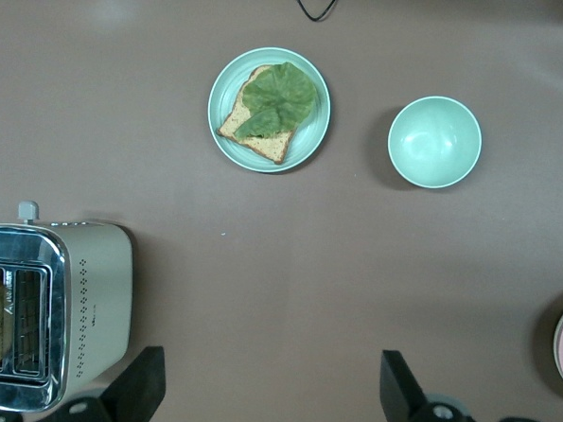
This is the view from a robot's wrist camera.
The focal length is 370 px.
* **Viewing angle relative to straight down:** 7 degrees
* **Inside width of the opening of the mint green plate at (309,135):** 188 mm
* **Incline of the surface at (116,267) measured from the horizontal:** 90 degrees
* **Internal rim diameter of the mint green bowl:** 125 mm
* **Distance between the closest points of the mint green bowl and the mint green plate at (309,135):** 95 mm
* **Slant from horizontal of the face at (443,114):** 45 degrees
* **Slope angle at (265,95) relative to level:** 6 degrees
